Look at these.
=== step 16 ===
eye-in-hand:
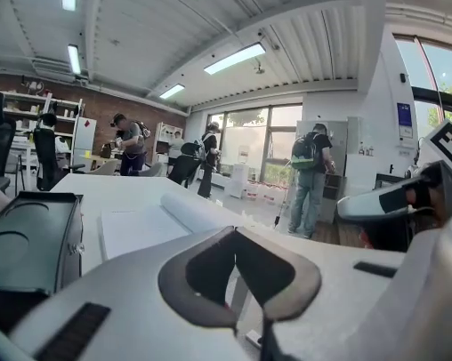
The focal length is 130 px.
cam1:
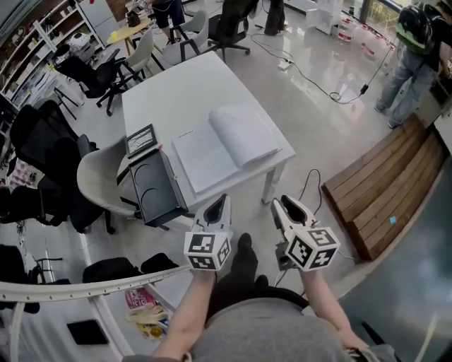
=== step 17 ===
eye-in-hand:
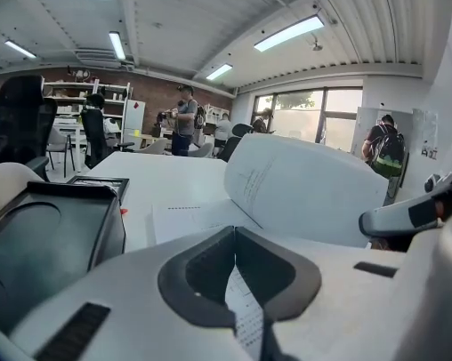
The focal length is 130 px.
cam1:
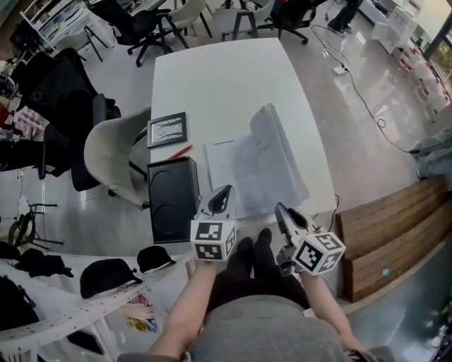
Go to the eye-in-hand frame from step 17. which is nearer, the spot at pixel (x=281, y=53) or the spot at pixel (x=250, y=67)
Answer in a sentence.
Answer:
The spot at pixel (x=281, y=53) is nearer the lens.
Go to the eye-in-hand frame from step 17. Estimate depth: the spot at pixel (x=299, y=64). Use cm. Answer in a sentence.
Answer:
It's about 206 centimeters away.
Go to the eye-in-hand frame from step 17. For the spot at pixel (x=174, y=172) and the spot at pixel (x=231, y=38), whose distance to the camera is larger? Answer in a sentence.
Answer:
The spot at pixel (x=231, y=38) is farther.
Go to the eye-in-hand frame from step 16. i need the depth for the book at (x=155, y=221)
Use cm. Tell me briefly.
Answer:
About 31 centimeters from the camera.
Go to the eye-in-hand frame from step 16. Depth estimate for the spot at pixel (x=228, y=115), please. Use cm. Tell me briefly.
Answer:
Maybe 411 centimeters.
